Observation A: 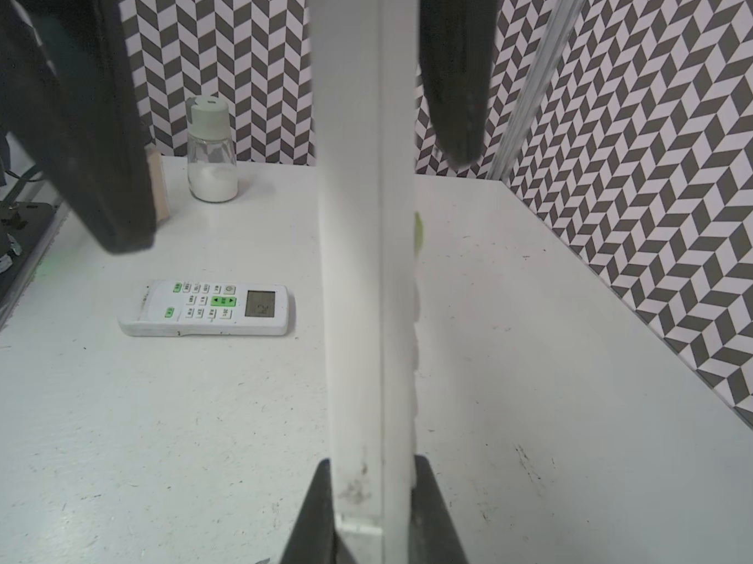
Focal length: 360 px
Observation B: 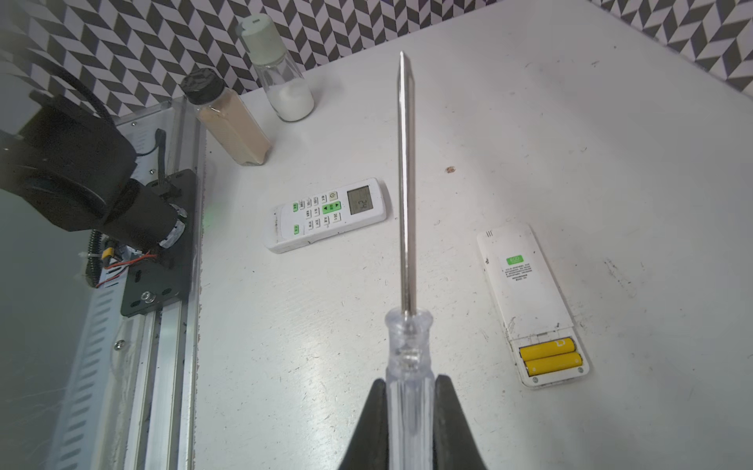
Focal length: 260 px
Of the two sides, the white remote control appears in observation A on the left.
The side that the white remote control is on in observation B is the right.
